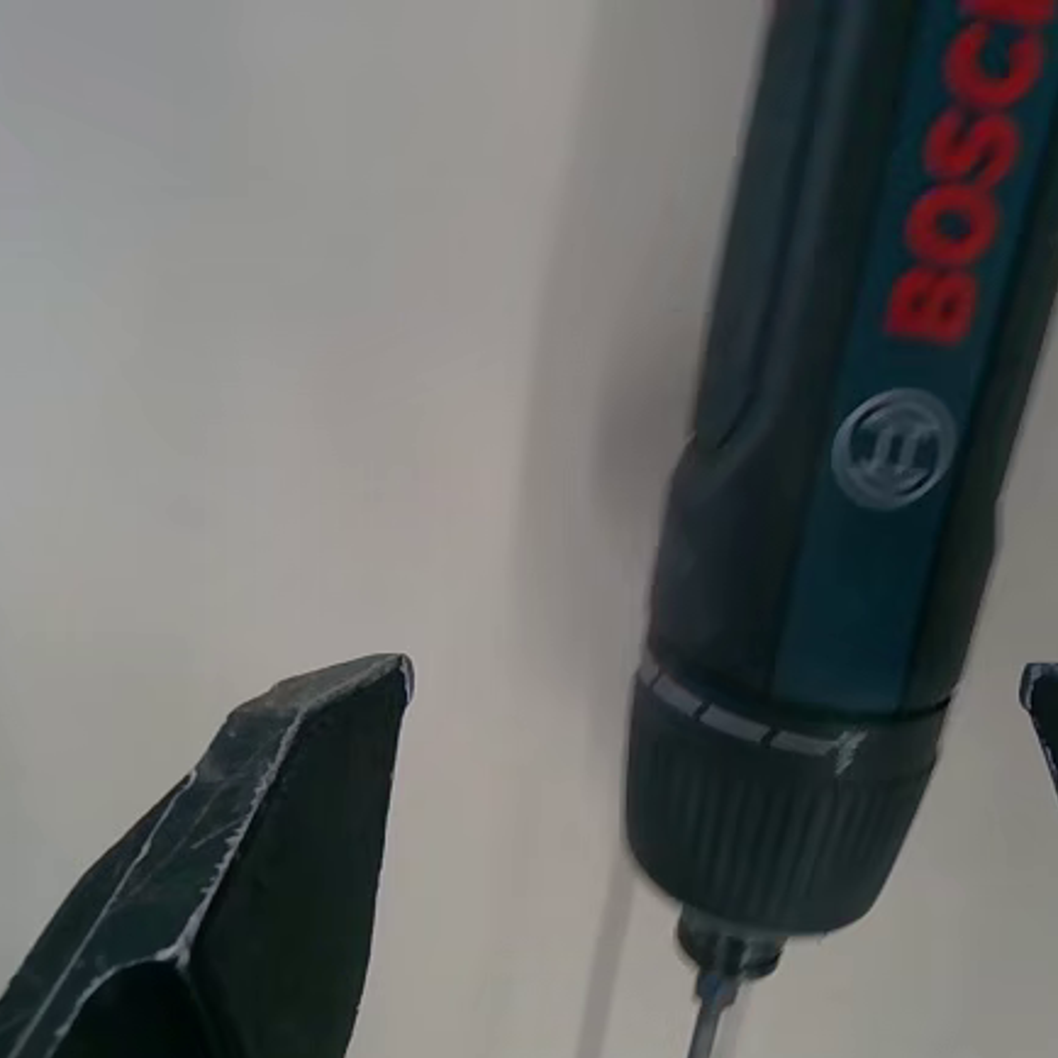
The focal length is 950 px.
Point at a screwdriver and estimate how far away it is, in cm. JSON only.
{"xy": [920, 140], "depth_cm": 7.9}
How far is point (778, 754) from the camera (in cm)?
9.8
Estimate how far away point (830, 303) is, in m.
0.084
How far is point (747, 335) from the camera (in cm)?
8.9
